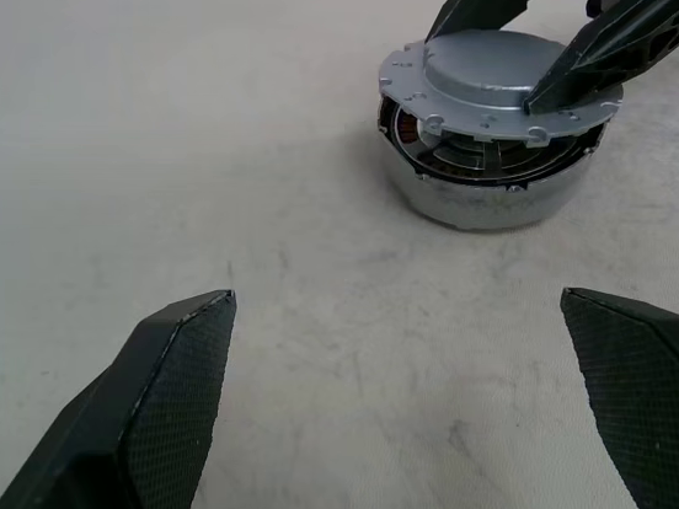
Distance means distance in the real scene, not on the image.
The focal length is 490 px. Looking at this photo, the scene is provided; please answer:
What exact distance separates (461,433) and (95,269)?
14.9 centimetres

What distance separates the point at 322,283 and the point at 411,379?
5.0cm

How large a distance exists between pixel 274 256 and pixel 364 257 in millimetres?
35

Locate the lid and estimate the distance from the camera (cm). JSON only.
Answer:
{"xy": [492, 68], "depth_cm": 17.9}

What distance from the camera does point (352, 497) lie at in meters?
0.132

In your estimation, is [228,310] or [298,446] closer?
[228,310]

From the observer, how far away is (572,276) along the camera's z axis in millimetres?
177

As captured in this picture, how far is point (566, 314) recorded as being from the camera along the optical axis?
10.3 centimetres

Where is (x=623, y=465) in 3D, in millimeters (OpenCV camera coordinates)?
(47, 35, 80)

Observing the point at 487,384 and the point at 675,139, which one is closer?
the point at 487,384

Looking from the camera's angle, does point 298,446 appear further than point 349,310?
No

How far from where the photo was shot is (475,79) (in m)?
0.175

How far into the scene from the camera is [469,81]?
0.174 m

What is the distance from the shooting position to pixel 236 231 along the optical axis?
20.4 centimetres

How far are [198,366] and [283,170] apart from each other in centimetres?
16.0

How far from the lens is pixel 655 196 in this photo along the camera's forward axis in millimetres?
205

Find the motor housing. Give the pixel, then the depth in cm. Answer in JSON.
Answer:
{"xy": [480, 204], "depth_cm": 17.8}

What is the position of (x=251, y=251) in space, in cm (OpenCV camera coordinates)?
(-3.5, -0.1, 19.6)

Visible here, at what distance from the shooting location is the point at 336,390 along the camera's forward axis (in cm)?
15.3
